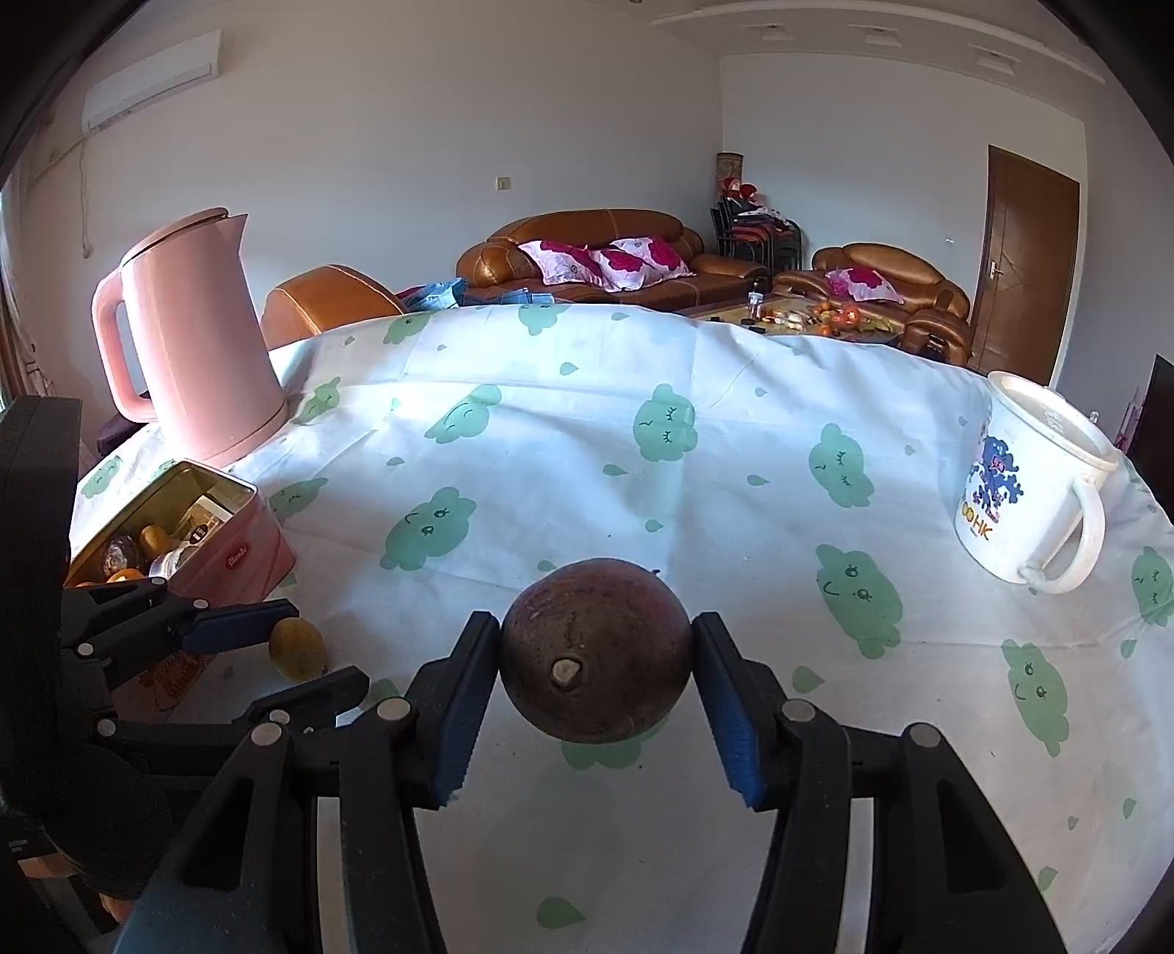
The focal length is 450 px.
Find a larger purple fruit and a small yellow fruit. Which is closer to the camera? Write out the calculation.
Larger purple fruit: pixel (596, 643), depth ≈ 9.6 cm
Small yellow fruit: pixel (295, 641), depth ≈ 14.6 cm
Compare the depths: 9.6 < 14.6
Closer to the camera: larger purple fruit
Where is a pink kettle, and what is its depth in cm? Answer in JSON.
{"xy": [218, 402], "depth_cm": 28.3}
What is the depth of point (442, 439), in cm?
30.5
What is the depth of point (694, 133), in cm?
299.4
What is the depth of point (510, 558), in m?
0.21
